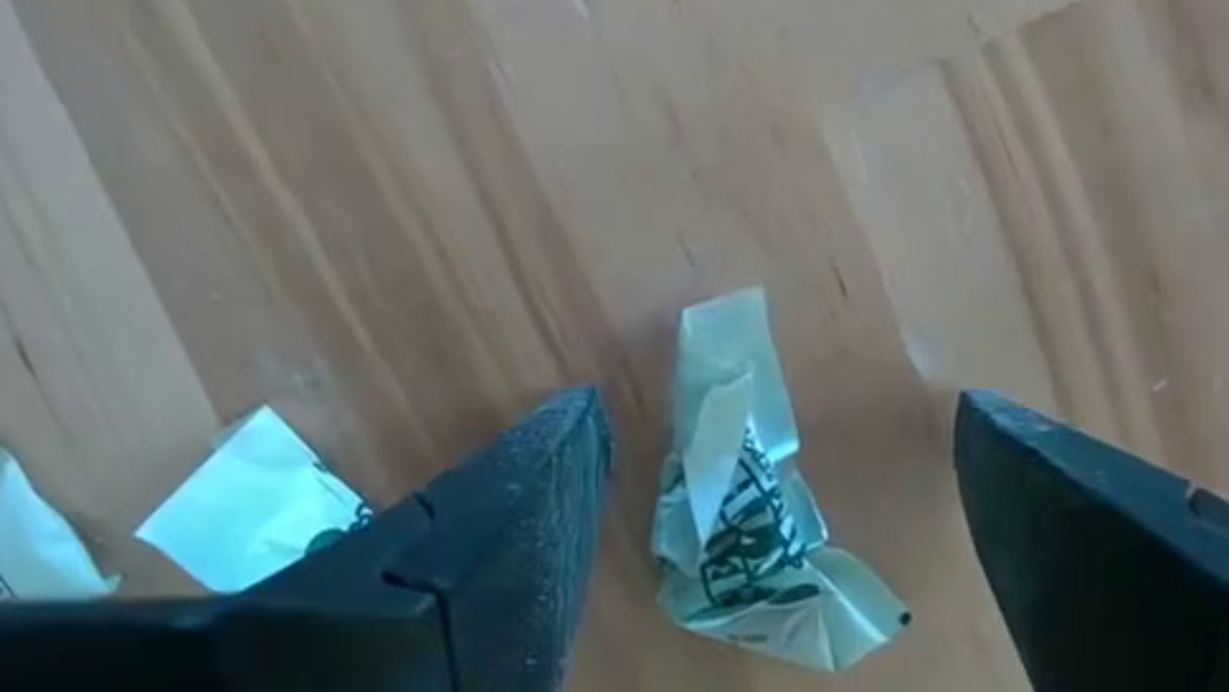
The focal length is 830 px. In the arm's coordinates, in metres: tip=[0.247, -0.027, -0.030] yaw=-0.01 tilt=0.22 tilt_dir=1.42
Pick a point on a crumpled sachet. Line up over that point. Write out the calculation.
Crumpled sachet: pixel (743, 503)
Where the gripper would land: (789, 421)
Offset right in the picture: about -0.008 m
Offset up in the picture: about -0.004 m
Picture right, in the arm's axes = (cos(yaw), sin(yaw)) = (cos(-0.01), sin(-0.01)) = (1.000, -0.010)
Picture up, in the arm's axes = (-sin(yaw), cos(yaw)) = (0.010, 1.000)
Move = offset right * picture right + offset up * picture up = -0.008 * (1.000, -0.010) + (-0.004) * (0.010, 1.000) = (-0.008, -0.004) m
Target = tip + move = (0.247, -0.027) + (-0.008, -0.004) = (0.239, -0.031) m
Length of the move = sqrt((-0.008)^2 + (-0.004)^2) = 0.009 m
Lined up before the move (within 0.02 m)? 0.009 < 0.02, so yes
